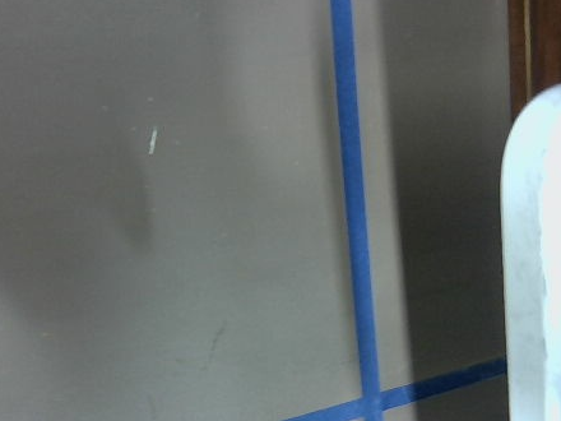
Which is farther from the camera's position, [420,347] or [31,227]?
[420,347]

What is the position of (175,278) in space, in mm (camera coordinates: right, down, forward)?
(-43, 28, 243)

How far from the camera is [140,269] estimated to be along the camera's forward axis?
0.24 metres

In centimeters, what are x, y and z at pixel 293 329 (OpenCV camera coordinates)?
(0.6, 5.4, 26.4)

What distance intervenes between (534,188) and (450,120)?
0.16 metres

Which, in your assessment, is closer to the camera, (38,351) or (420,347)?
(38,351)

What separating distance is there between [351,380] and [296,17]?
0.542ft

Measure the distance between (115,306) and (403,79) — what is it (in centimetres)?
15.8

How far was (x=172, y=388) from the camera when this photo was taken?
248 millimetres

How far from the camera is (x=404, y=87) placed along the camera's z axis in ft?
0.88

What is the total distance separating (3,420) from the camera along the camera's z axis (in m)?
0.23

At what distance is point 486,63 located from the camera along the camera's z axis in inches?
11.09

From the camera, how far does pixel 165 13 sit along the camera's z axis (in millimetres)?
231

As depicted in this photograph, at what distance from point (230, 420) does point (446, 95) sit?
0.18 metres

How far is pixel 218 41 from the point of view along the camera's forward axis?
0.24m

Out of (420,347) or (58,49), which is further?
(420,347)

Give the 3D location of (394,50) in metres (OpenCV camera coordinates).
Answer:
(0.051, -0.071, 0.265)

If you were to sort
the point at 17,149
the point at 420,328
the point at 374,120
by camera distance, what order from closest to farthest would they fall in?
the point at 17,149 → the point at 374,120 → the point at 420,328

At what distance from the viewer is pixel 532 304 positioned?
131 millimetres

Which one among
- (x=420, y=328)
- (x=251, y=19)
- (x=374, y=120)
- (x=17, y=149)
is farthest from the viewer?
(x=420, y=328)

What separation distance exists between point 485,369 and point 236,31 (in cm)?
21.0

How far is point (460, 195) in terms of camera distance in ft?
0.94

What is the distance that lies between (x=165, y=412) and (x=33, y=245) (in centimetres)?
8.7
